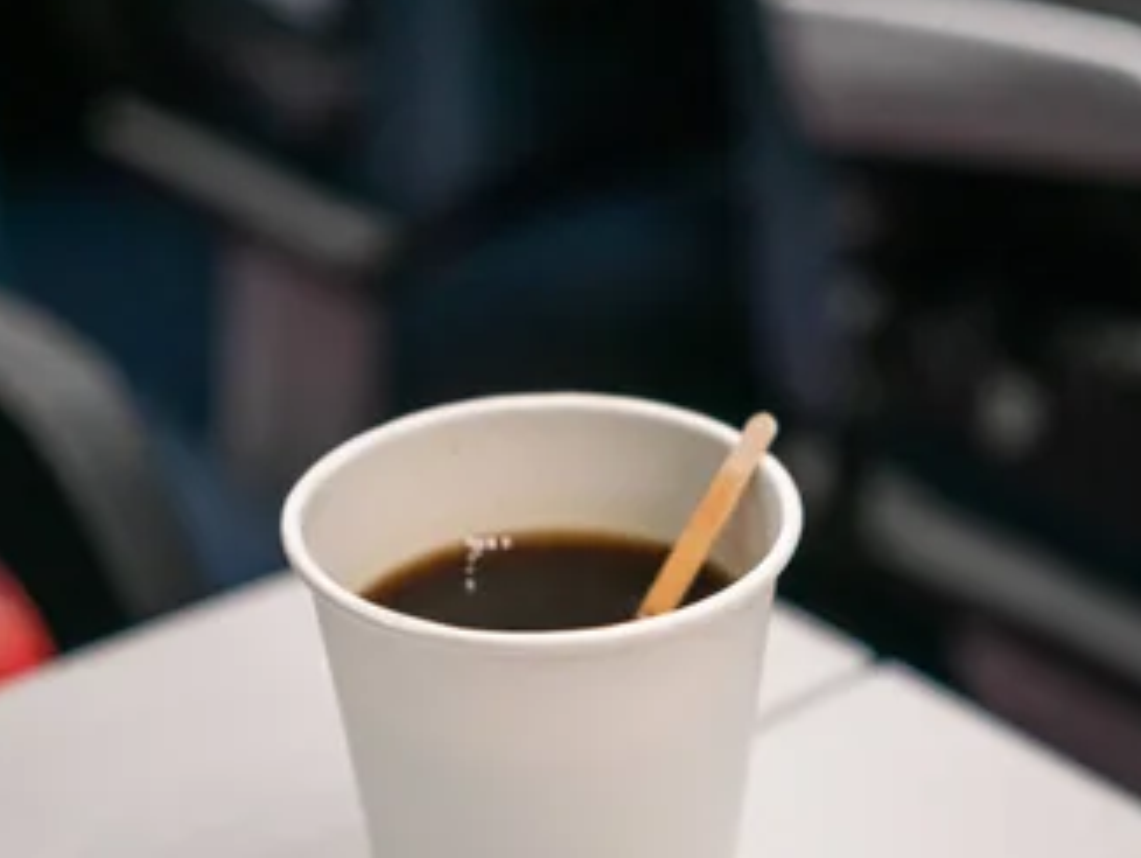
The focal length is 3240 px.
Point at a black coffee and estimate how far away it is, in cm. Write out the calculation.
Location: (533, 583)
Edges: (362, 593), (729, 576)
Span in pixels = √((729 − 362)² + (593 − 576)²) = 367 px
Actual span ≈ 6.1 cm
Distance = focal length × actual span ÷ span in pixels = 3240 × 6.1 ÷ 367 = 53.9 cm
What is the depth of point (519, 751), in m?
0.494
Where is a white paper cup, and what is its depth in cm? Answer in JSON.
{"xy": [547, 726], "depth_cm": 49.0}
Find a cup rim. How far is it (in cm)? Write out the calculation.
Location: (540, 639)
Edges: (281, 527), (799, 534)
Span in pixels = √((799 − 281)² + (534 − 527)²) = 518 px
Actual span ≈ 8.2 cm
Distance = focal length × actual span ÷ span in pixels = 3240 × 8.2 ÷ 518 = 51.3 cm
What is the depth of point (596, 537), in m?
0.551
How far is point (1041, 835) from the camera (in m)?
0.593
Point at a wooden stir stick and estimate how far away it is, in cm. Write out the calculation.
Location: (708, 520)
Edges: (649, 618), (771, 414)
Span in pixels = √((771 − 649)² + (618 − 414)²) = 238 px
Actual span ≈ 3.8 cm
Distance = focal length × actual span ÷ span in pixels = 3240 × 3.8 ÷ 238 = 51.7 cm
